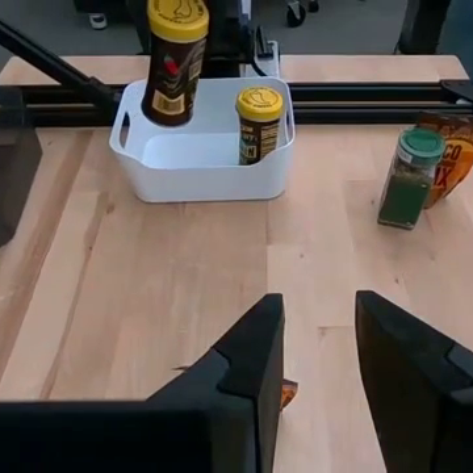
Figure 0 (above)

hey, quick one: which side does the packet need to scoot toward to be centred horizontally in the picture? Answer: left
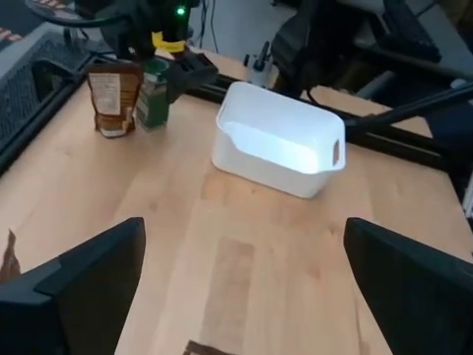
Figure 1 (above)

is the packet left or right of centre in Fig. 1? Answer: left
